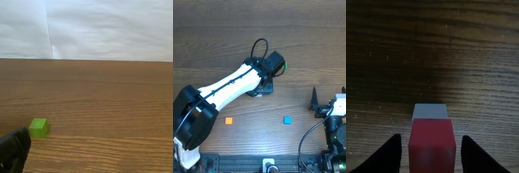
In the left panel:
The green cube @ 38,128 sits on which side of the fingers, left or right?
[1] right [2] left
2
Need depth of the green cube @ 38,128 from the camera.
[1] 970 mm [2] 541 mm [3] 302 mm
3
